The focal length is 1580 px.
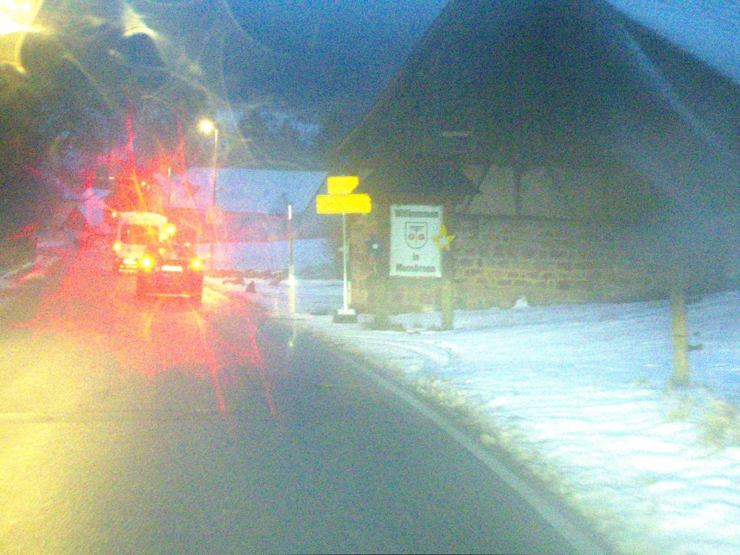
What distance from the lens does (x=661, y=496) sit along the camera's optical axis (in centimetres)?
921

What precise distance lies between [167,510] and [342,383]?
72.4 ft

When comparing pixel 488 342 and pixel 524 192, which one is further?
pixel 524 192

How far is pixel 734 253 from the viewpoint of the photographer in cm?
3169

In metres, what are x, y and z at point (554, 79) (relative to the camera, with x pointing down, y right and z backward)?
(-4.16, 3.91, -33.44)

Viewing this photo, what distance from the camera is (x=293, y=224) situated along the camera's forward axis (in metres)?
31.0

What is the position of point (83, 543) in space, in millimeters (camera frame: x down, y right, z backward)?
(1328, -1440, -7990)

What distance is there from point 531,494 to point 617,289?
76.6ft

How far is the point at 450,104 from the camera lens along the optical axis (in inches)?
1371

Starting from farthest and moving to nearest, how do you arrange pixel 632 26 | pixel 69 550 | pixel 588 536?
pixel 632 26 → pixel 588 536 → pixel 69 550

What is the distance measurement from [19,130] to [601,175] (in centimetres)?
1430

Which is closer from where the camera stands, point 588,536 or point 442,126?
point 588,536

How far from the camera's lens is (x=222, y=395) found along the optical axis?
15623 mm

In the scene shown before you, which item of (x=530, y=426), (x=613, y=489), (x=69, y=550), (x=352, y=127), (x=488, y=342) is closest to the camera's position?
(x=69, y=550)

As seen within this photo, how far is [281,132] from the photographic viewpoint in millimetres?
30608

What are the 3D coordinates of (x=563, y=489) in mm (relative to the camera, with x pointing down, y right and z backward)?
(1319, 1212, -9938)

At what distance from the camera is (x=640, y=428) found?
1198cm

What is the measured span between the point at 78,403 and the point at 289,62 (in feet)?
55.9

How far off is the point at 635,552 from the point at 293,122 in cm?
2357

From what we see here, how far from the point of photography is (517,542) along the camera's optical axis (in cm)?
827

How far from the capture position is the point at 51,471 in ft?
34.4

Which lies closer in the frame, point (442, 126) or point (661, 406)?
point (661, 406)

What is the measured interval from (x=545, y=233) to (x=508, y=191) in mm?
1264
